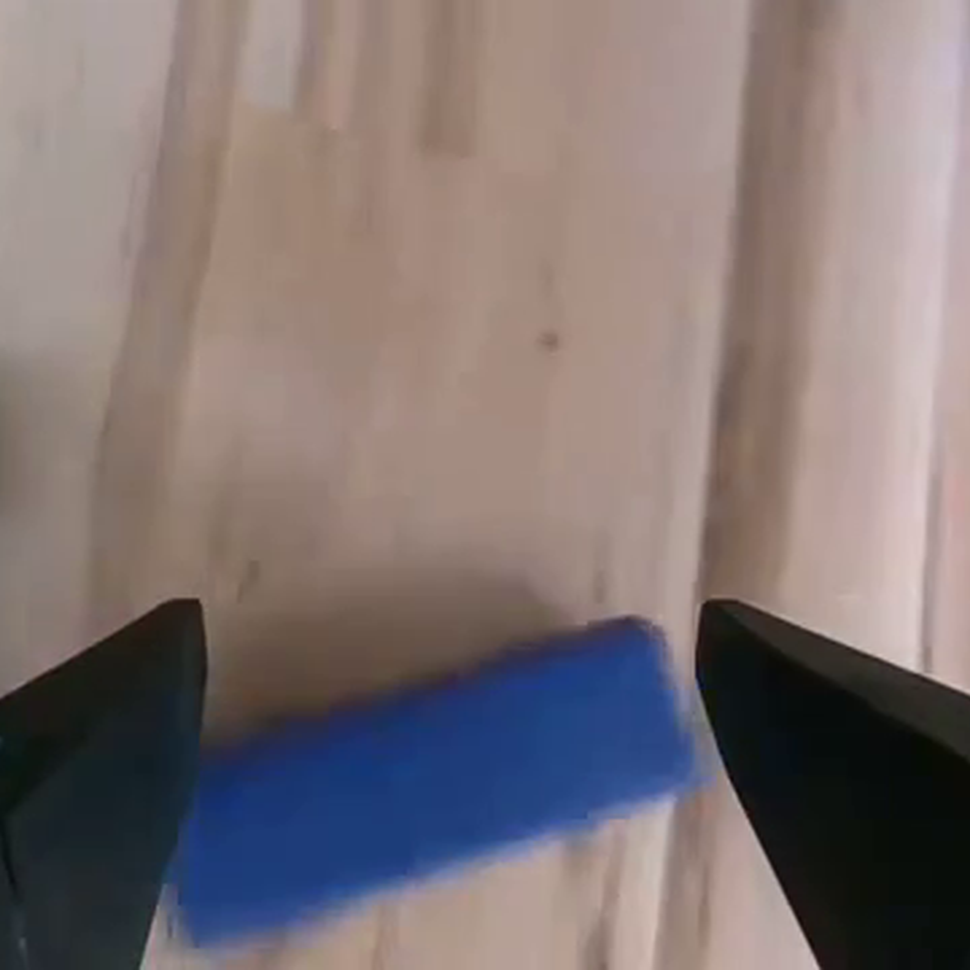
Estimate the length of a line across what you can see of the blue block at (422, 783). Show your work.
Real span ≈ 2.3 cm
Opposite edges: (394, 699), (450, 865)
Apparent span = √((450 − 394)² + (865 − 699)²) = 175 px
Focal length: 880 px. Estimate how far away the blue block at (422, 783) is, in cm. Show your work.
Distance = focal length × real span / apparent span = 880 × 2.3 / 175 = 11.6 cm
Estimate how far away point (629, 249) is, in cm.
14.9
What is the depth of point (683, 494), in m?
0.147
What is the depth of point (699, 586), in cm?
14.7
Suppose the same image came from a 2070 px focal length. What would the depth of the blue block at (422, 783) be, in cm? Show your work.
Distance = focal length × real span / apparent span = 2070 × 2.3 / 175 = 27.2 cm
